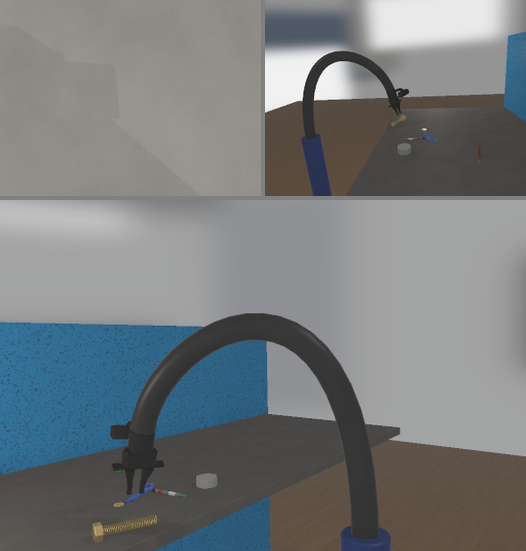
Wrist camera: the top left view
Q1. I'd like to know the distance between the spot at (x=194, y=114) and the spot at (x=80, y=120). Give it in millimetres.
A1. 52 mm

Q2. Roughly how far is the spot at (x=58, y=125) from the spot at (x=197, y=156) in the actual scene (millimetres)?
A2. 65 mm

Q3. What's the straight distance from the spot at (x=251, y=114) over to the spot at (x=72, y=41) (millimetres)?
A3. 89 mm

Q4. How far back from the lens is the spot at (x=231, y=89) (millimetres)?
A4. 173 mm

Q5. Along the viewing direction, how far away is the spot at (x=58, y=125) (millimetres)?
A5. 176 mm

